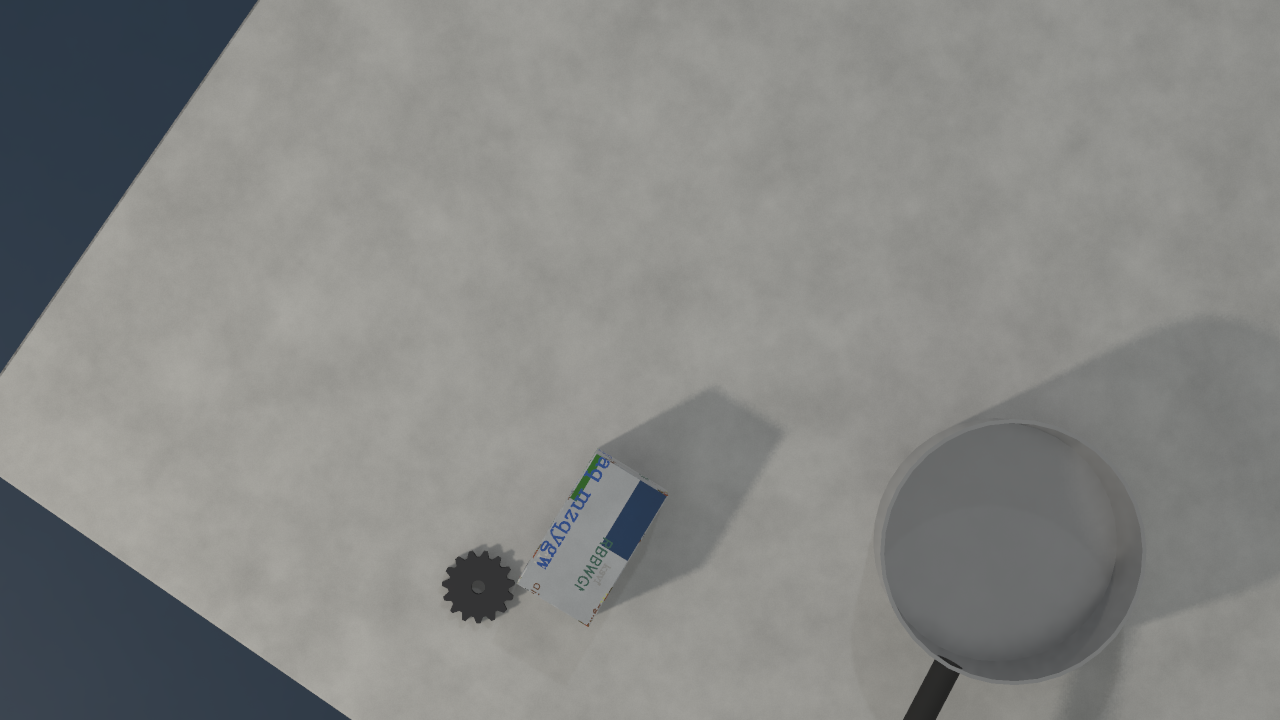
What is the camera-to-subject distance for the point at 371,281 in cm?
259.0

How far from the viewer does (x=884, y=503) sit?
2533 mm

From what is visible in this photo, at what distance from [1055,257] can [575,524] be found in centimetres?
43.4

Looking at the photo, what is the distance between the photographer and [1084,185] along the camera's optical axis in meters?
2.59

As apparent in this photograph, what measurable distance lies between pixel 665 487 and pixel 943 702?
11.17 inches

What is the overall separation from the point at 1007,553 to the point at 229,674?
3.132 feet

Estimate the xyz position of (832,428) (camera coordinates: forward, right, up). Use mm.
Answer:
(2592, 151, -54)

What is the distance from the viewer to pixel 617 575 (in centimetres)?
251.5

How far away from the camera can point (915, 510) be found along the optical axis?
8.494 ft

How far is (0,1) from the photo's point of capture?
322.1cm

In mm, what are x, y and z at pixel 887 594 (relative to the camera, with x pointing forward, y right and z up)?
(2479, 186, -176)

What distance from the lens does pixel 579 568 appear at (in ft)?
8.25

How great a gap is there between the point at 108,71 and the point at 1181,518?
1.21 m

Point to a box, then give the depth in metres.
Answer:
[593, 537], 2.514 metres

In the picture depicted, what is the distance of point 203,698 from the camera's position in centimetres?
323.1
